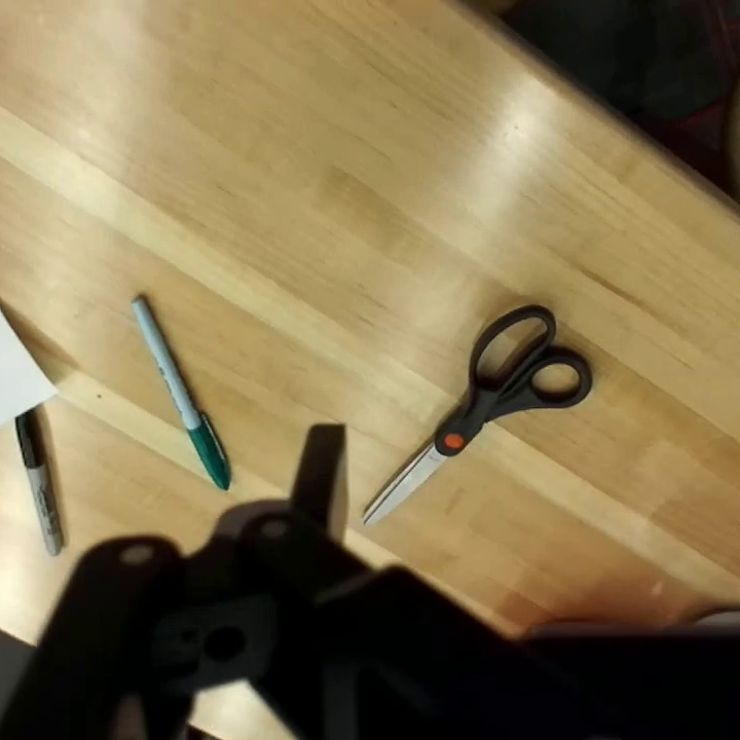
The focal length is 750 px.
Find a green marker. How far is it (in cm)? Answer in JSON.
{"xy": [181, 391], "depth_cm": 46.5}
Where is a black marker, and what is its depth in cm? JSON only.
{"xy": [40, 489], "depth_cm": 51.9}
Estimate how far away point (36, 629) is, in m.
0.61
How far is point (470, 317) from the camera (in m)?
0.42
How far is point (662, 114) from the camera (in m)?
1.27
